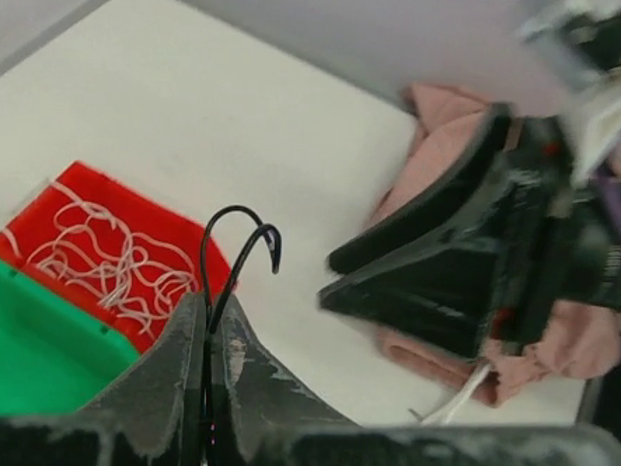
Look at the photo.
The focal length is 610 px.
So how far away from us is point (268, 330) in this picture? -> Roughly 56.1 centimetres
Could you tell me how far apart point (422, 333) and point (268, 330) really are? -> Roughly 27.2 centimetres
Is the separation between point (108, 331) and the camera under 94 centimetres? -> Yes
